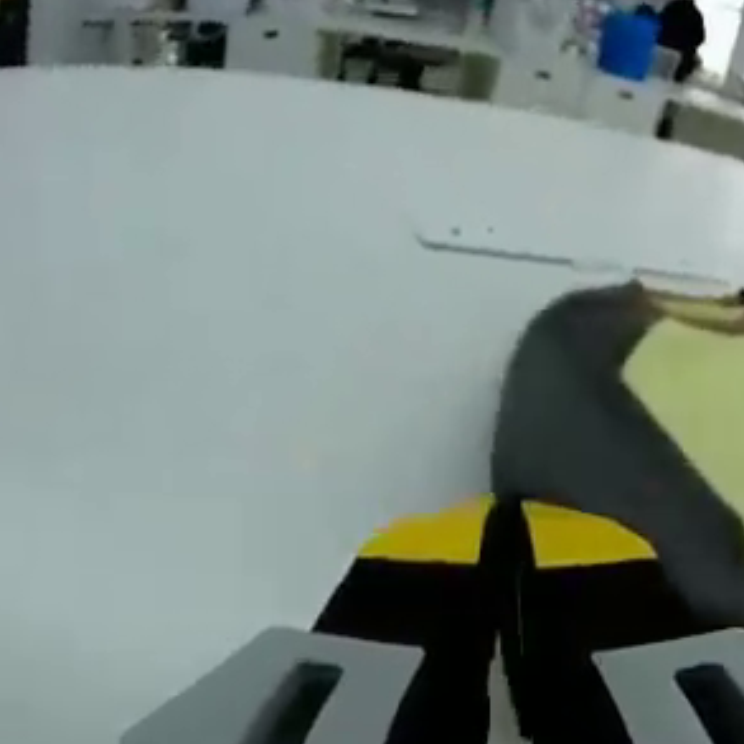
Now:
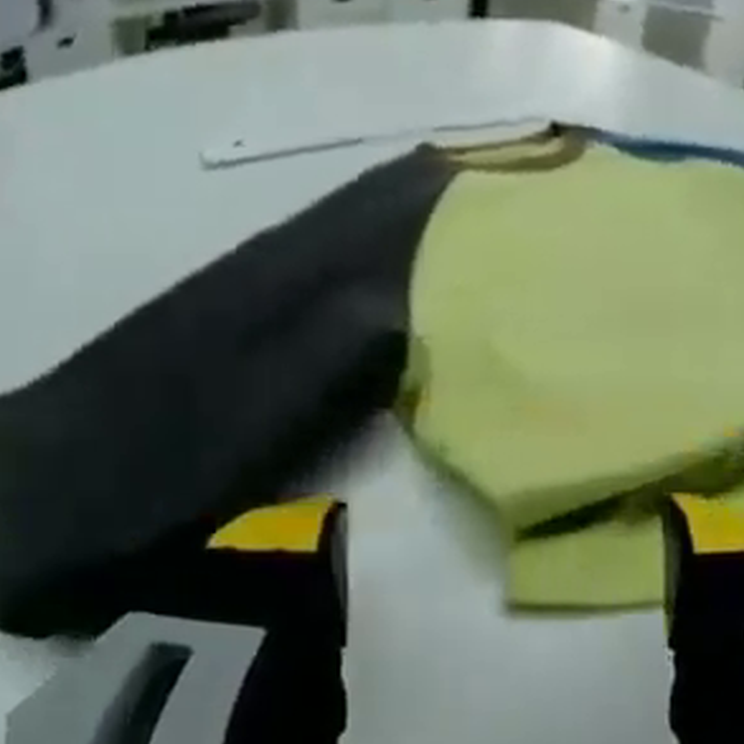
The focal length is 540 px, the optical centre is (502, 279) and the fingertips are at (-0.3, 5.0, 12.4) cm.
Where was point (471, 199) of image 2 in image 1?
[664, 345]
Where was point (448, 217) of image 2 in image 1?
[643, 357]
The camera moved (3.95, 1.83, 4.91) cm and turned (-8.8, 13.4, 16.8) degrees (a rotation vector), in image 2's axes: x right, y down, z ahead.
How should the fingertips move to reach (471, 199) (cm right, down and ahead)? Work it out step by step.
Match in image 1: (664, 345)
Lens distortion: too large to triangulate
Depth ≈ 32.0 cm
Right of the camera = (x - centre x) · depth / focal length = (471 - 502) · 32.0 / 540 = -1.8 cm
Down from the camera = (y - centre y) · depth / focal length = (199 - 279) · 32.0 / 540 = -4.7 cm
Offset = (right, down, depth) - fingertips = (-1.8, -4.7, 32.0) - (-0.3, 5.0, 12.4) = (-1.5, -9.7, 19.6) cm
Would closing now pinch that exact spot? no
